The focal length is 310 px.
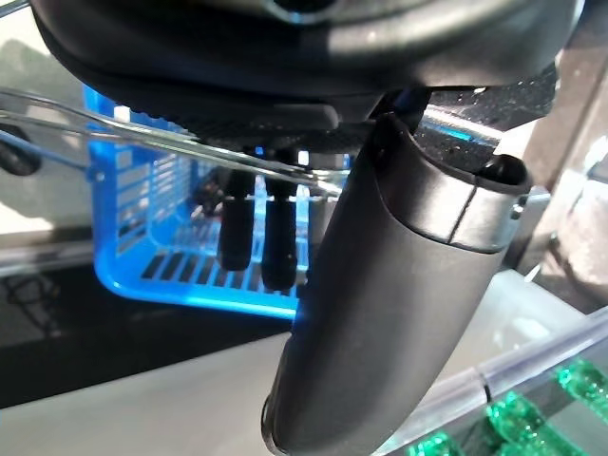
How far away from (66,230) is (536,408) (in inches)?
31.94

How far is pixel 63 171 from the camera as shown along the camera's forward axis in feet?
1.77

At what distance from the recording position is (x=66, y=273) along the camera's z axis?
0.50 metres

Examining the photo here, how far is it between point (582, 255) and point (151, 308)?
1.26 metres

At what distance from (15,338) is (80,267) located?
0.16 meters

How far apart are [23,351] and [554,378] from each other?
0.84 m

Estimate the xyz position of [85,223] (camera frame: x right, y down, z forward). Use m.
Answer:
(-0.432, -0.006, 0.593)

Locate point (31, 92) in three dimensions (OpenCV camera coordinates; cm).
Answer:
(-42.9, -20.7, 47.0)

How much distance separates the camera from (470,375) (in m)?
0.40

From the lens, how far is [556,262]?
3.443 feet

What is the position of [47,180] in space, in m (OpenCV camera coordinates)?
(-0.460, -0.082, 0.536)

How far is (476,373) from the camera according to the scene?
0.40 meters

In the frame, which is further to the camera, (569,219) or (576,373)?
(569,219)

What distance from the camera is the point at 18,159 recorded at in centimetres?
50.5

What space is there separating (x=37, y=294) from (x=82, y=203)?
0.567 ft

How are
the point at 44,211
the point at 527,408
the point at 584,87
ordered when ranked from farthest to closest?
the point at 584,87 > the point at 44,211 > the point at 527,408

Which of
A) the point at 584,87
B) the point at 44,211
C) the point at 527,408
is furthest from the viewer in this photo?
the point at 584,87

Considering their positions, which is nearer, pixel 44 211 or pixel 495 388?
pixel 495 388

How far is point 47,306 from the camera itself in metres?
0.51

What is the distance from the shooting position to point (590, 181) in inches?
36.71

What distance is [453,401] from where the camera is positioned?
373mm

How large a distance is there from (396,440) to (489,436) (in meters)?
0.17

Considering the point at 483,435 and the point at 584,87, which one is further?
the point at 584,87
